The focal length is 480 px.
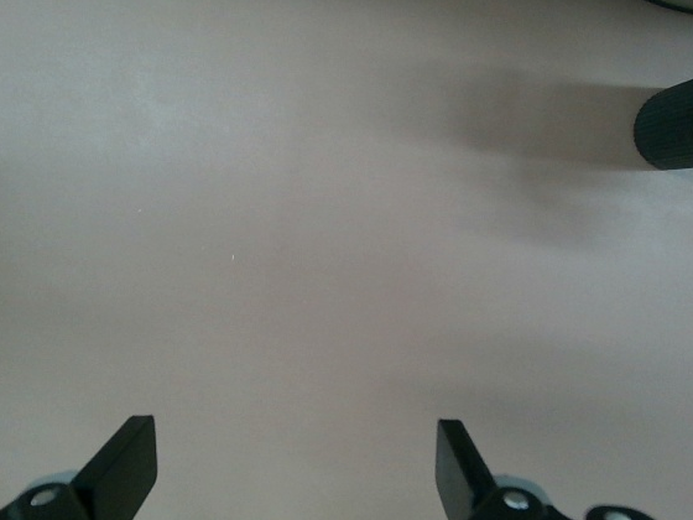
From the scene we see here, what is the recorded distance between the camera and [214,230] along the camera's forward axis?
0.598m

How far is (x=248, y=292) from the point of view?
0.608 m

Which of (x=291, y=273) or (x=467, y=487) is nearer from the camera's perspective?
(x=467, y=487)

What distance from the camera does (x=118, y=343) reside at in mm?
618

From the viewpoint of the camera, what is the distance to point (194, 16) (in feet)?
1.856

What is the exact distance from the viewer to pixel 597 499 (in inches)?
25.12

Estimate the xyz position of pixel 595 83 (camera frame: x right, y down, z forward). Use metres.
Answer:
(0.296, -0.210, 0.572)

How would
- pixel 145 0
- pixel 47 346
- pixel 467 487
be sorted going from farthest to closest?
pixel 47 346 → pixel 145 0 → pixel 467 487

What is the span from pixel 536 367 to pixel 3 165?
0.726 meters

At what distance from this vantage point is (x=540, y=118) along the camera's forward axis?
22.74 inches

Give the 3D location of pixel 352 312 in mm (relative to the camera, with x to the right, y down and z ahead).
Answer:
(7, 67, 610)

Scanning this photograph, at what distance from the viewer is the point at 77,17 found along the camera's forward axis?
56.7cm

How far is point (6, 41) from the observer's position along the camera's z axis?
22.46 inches

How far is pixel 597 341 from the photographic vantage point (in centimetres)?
61.2

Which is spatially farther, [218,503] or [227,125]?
[218,503]

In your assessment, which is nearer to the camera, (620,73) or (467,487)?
(467,487)

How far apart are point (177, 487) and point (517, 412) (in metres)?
0.466

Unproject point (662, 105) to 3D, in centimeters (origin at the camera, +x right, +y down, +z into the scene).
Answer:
(33.9, -16.5, 51.8)

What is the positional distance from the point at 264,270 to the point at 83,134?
0.927 feet

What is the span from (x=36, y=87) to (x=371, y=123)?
16.48 inches

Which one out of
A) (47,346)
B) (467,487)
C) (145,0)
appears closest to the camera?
(467,487)

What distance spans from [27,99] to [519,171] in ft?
2.015

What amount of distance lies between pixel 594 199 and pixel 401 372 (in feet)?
1.048
